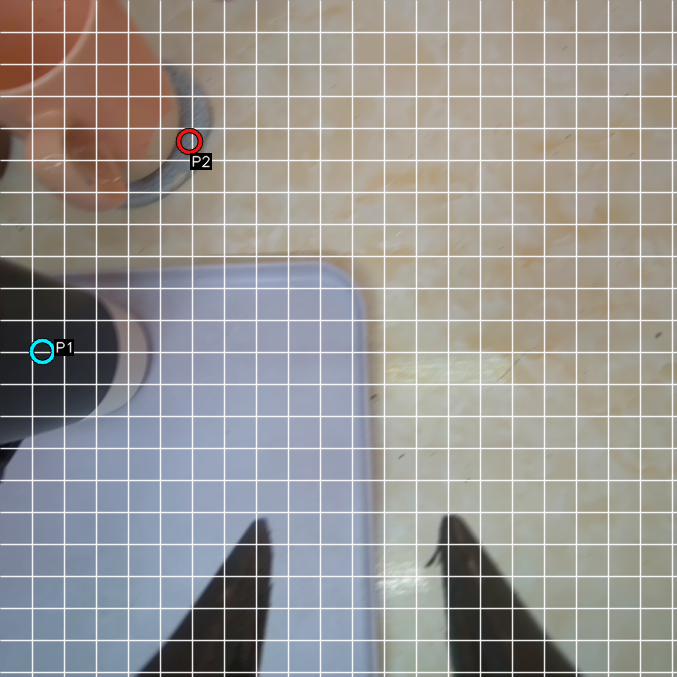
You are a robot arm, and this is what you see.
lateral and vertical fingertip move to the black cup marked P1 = left by 132 mm, then up by 4 mm
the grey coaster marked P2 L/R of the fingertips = left
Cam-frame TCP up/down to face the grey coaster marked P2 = up
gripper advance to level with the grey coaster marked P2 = 229 mm
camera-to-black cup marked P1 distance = 163 mm
